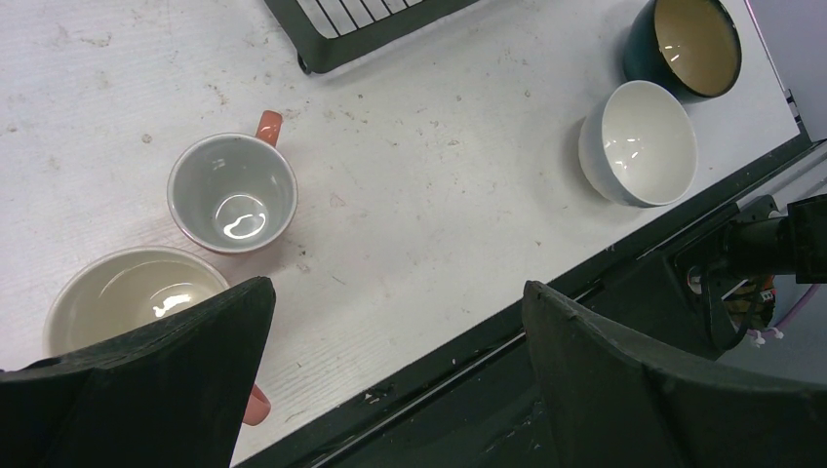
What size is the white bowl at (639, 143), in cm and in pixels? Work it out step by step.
True size ≈ 12.0 cm
Opposite edges: (637, 80), (637, 207)
Size in pixels = 207 - 80 = 127 px
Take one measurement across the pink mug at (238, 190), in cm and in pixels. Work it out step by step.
True size ≈ 6.8 cm
Opposite edges: (173, 219), (290, 168)
Size in pixels = √((290 - 173)² + (219 - 168)²) = 128 px
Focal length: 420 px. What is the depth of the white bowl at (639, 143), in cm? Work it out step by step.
Distance = focal length × true size / size in pixels = 420 × 12.0 / 127 = 39.7 cm
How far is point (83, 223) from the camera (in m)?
0.282
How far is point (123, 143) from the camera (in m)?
0.296
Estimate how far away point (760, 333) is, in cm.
48.7
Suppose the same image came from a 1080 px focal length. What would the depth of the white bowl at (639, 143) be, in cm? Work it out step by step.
Distance = focal length × true size / size in pixels = 1080 × 12.0 / 127 = 102.0 cm
